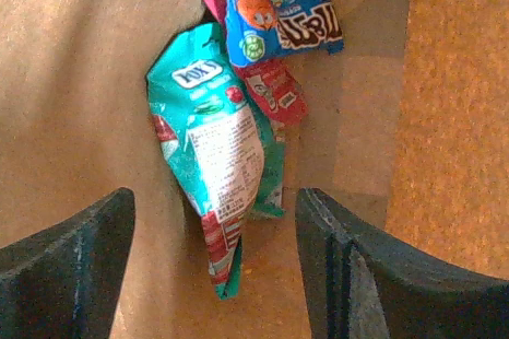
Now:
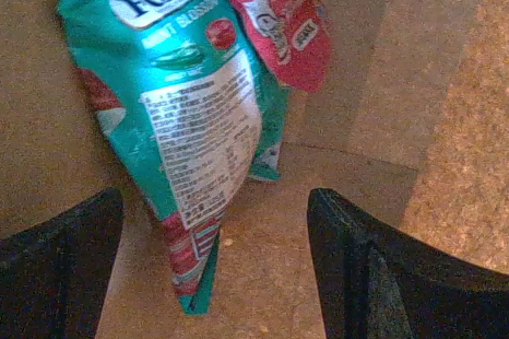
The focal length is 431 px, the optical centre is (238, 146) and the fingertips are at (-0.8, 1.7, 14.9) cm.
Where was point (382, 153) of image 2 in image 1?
[359, 187]
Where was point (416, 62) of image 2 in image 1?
[370, 118]
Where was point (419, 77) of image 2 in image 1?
[374, 127]
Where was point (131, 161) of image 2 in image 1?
[182, 176]
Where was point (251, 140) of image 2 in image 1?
[258, 164]
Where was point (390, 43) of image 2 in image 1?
[349, 107]
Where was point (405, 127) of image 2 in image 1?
[371, 165]
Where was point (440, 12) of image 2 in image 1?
[379, 82]
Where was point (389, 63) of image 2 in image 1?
[351, 121]
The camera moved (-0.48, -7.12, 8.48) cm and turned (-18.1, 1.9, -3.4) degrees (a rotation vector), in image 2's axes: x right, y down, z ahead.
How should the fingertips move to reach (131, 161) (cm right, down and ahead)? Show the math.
In image 1: (182, 176)
Lens distortion: small
Corrected for the turn = (182, 176) rotated by (18.1, -1.9, 3.4) degrees = (168, 33)
Parallax in y = 33 − 161 = -128 px
Pixels from centre = 33 − 146 = -113 px
Depth = (focal length × move down − pixels from centre × move ahead) ÷ parallax = (431 × (-7.12) − (-113) × 8.48) ÷ (-128) = (-3068.72 − (-958.24)) ÷ (-128) = -2110.48 ÷ (-128) = 16.5 cm
Right of the camera = (x − centre x) × depth ÷ focal length = (131 − 238) × 16.5 ÷ 431 = -4.1 cm
Down from the camera = (y − centre y) × depth ÷ focal length = (161 − 146) × 16.5 ÷ 431 = 0.6 cm
From the fingertips = (right, down, depth) − fingertips = (-4.1, 0.6, 16.5) − (-0.8, 1.7, 14.9) = (-3.3, -1.1, 1.6) cm
If I closed now, would that point be between the fingertips? no
